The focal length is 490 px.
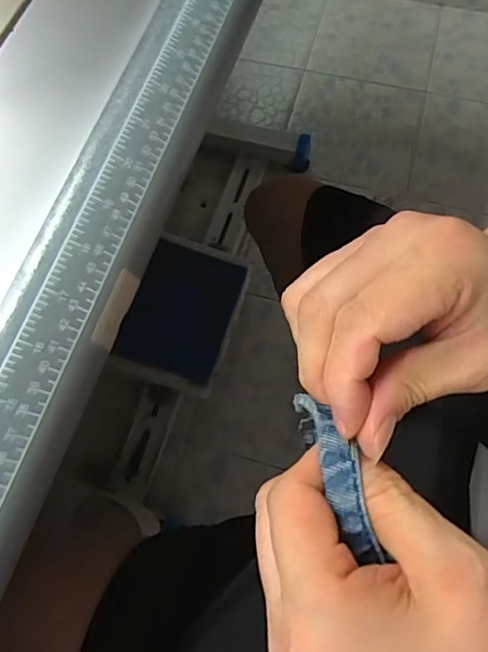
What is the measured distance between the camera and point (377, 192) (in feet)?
3.520

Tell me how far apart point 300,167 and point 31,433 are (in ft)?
3.123

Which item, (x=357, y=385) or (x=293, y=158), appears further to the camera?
(x=293, y=158)

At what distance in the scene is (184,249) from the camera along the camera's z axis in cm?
94.1

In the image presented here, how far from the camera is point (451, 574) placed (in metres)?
0.159

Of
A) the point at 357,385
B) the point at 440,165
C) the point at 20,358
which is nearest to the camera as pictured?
the point at 357,385

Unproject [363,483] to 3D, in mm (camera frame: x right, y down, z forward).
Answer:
(43, 55, 185)

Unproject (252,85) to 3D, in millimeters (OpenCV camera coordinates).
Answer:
(20, -606, 1170)

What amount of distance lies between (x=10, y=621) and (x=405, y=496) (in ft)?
0.987

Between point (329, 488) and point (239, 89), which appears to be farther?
point (239, 89)

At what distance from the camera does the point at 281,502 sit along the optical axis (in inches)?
7.27

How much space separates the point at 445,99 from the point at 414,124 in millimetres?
104

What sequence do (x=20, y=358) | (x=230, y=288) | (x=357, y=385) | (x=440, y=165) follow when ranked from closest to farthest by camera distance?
1. (x=357, y=385)
2. (x=20, y=358)
3. (x=230, y=288)
4. (x=440, y=165)

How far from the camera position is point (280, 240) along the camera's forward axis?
55.0cm

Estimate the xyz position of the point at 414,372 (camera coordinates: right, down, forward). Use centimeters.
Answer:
(6.6, 1.7, 19.1)

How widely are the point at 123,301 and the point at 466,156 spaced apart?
1077 millimetres

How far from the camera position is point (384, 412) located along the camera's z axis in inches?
7.35

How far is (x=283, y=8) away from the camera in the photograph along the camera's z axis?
126.6 centimetres

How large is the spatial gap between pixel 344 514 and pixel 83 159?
0.200 meters

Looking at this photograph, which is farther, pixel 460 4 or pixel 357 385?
pixel 460 4

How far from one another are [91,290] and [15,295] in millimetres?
33

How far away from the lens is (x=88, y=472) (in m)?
0.875

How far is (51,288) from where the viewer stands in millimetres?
229
